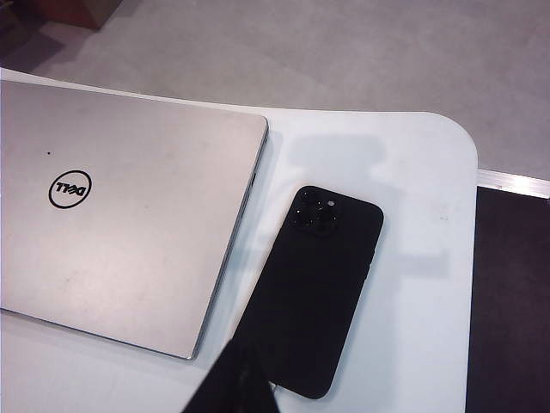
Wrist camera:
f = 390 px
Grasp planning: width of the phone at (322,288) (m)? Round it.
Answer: 0.08 m
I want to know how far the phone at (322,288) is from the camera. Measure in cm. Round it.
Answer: 31 cm
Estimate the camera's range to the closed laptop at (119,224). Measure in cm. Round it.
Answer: 34 cm
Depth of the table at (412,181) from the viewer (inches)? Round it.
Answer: 14 in
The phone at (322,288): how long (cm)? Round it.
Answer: 16 cm
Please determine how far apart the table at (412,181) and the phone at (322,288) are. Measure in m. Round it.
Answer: 0.13 m
